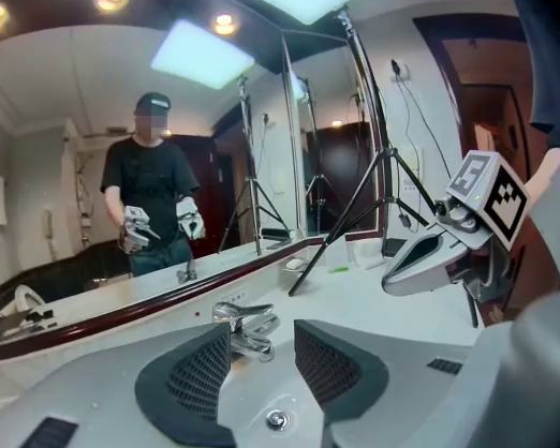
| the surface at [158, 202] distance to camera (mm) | 768 |
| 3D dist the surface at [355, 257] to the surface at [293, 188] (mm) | 567 |
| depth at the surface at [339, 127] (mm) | 839 |
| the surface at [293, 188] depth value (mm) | 1019 |
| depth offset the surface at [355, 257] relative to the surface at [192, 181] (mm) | -247 |
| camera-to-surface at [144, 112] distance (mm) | 646 |
